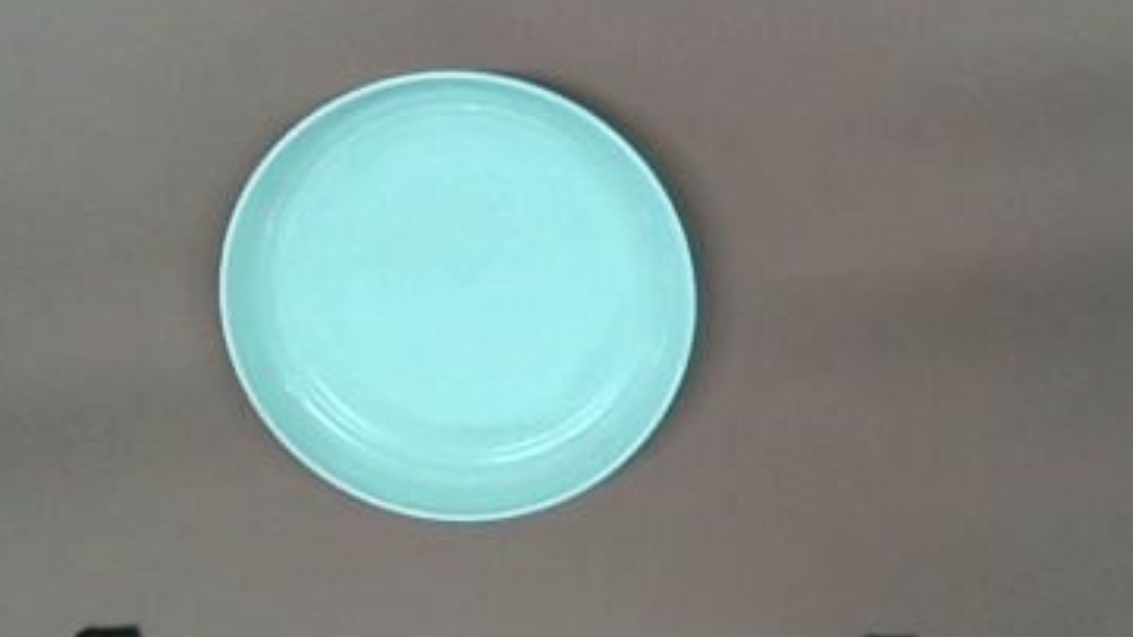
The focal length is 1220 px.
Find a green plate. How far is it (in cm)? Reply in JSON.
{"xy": [459, 296], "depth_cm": 53.0}
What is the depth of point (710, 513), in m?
0.557
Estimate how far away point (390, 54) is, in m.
0.506
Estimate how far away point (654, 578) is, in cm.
56.8
